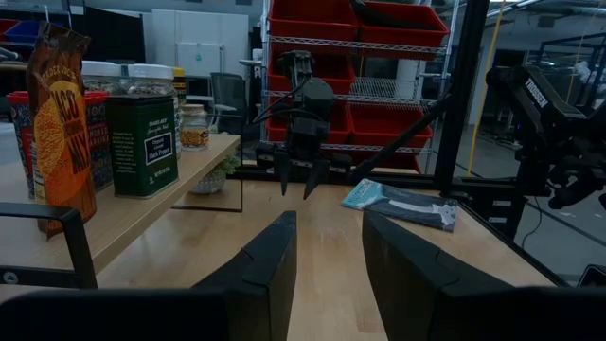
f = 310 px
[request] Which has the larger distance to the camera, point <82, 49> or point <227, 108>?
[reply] Point <227, 108>.
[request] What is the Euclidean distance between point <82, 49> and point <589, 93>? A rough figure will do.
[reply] 5.3 metres.
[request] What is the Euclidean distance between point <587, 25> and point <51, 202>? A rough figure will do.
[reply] 6.1 metres.
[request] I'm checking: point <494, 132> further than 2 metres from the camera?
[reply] Yep.
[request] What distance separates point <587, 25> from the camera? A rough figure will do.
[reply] 4.2 metres.
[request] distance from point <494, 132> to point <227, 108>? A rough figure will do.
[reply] 3.8 metres.
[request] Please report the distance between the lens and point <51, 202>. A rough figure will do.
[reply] 0.2 metres.
